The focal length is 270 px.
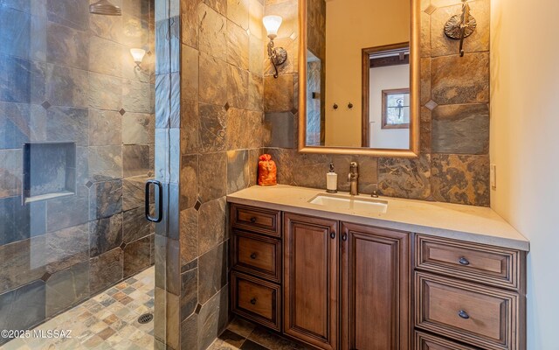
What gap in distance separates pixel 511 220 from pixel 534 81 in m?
0.64

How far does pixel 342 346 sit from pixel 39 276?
6.92 feet

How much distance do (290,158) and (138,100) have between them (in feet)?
4.97

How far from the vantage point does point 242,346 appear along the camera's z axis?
173cm

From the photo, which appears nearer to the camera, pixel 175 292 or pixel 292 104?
pixel 175 292

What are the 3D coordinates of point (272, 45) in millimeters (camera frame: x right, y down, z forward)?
(-52, -1026, 2113)

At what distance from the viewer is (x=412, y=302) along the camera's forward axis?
1.34 meters

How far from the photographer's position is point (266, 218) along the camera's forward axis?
1.73 metres

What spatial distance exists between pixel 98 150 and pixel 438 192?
102 inches

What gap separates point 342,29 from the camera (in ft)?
6.49

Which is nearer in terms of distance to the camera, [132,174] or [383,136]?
[383,136]

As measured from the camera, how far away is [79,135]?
2.06 metres

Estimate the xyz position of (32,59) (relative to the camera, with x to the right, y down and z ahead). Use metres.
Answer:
(-1.63, -0.77, 1.77)

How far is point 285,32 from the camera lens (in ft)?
7.10

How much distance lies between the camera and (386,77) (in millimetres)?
1825

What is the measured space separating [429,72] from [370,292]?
4.57 feet

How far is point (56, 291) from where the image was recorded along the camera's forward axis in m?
1.97

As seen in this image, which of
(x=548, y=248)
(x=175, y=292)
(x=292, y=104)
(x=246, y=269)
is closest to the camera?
(x=548, y=248)

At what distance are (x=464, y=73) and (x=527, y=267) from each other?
1.13 m

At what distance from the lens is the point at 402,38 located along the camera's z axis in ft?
5.80

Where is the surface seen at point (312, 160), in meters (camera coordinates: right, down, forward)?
(0.26, -0.12, 2.14)

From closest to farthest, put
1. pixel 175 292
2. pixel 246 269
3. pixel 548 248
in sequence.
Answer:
pixel 548 248 → pixel 175 292 → pixel 246 269

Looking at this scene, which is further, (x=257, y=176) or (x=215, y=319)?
(x=257, y=176)
